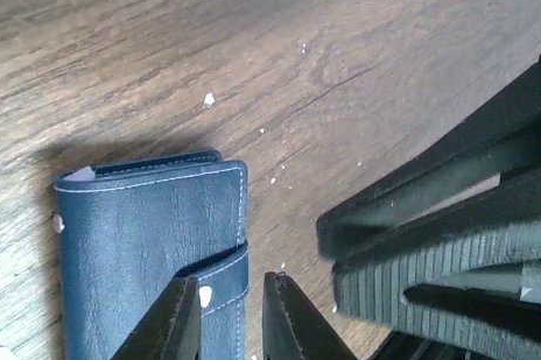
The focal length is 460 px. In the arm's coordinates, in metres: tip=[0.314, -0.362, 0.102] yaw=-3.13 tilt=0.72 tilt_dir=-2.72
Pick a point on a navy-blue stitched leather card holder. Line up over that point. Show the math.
Navy-blue stitched leather card holder: pixel (143, 223)
Where the gripper would land: (93, 213)
Gap right in the image ≈ 0.018 m
Gap up in the image ≈ -0.007 m
Image right, in the arm's axes = (cos(yaw), sin(yaw)) = (cos(-3.13), sin(-3.13)) = (-1.000, -0.012)
Image up, in the arm's axes = (-sin(yaw), cos(yaw)) = (0.012, -1.000)
Move = gap right × image right + gap up × image up = 0.018 × (-1.000, -0.012) + (-0.007) × (0.012, -1.000) = (-0.018, 0.007) m
New position = tip + move = (0.314, -0.362) + (-0.018, 0.007) = (0.296, -0.355) m
Length of the move = √((-0.018)² + 0.007²) = 0.019 m
Lined up before the move (within 0.02 m)? 0.019 < 0.02, so yes
